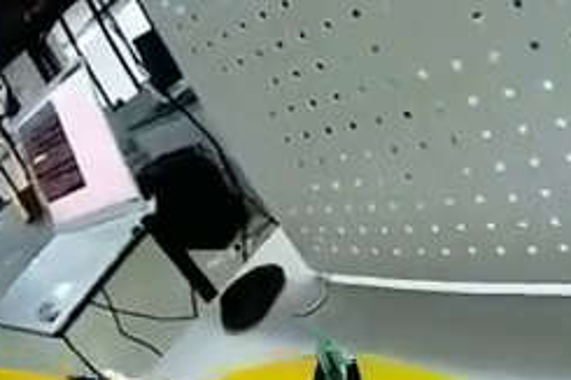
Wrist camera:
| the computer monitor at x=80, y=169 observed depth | 29.2 in. |
